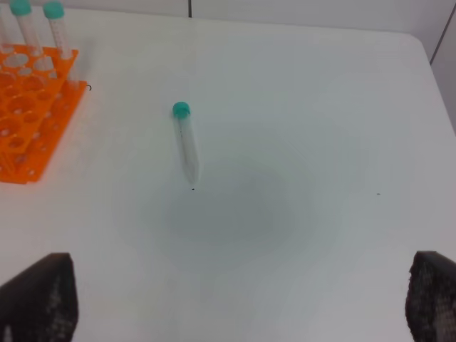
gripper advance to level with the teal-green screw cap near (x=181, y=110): 44.1 cm
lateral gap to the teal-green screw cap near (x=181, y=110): Left by 6.1 cm
